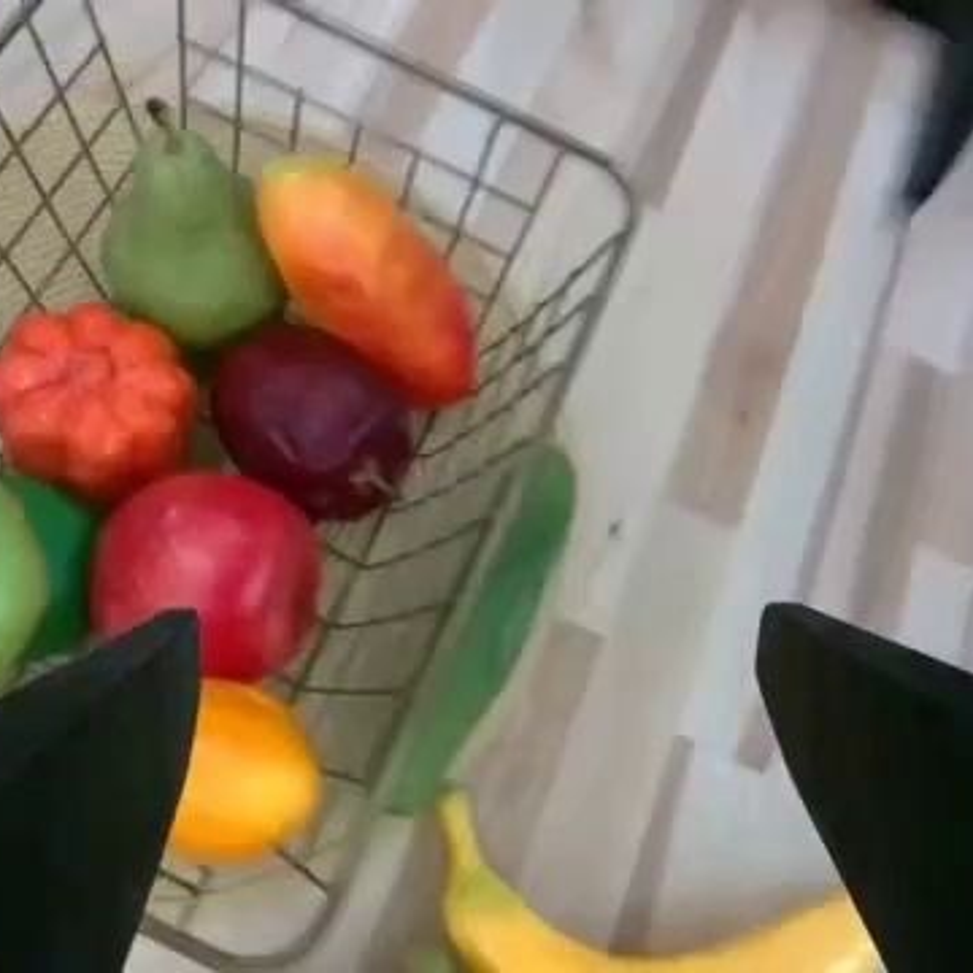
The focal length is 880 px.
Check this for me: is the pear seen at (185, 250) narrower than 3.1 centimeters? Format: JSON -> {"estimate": false}
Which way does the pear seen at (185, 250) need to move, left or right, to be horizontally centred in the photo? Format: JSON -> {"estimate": "right"}
